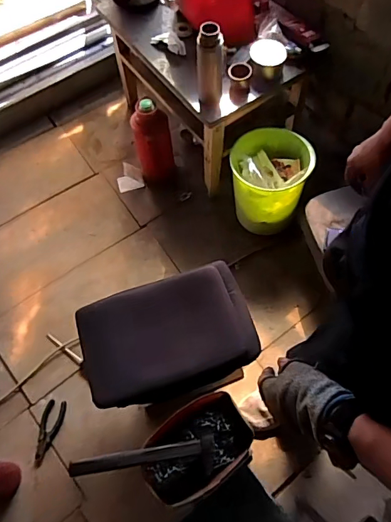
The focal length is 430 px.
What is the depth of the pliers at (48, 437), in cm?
120.2
